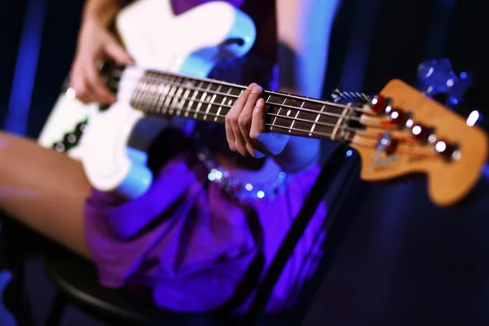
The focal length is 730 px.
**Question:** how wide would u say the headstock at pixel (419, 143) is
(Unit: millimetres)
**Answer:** 118 millimetres

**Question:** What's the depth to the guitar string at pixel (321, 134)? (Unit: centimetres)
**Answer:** 119.3 centimetres

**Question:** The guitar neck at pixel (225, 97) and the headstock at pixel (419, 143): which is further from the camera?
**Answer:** the guitar neck

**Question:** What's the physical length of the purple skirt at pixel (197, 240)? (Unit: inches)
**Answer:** 20.2 inches

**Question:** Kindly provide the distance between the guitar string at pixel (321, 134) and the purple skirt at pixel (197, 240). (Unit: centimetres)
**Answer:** 47.0 centimetres

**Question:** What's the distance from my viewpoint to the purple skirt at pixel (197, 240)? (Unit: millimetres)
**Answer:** 1546 millimetres

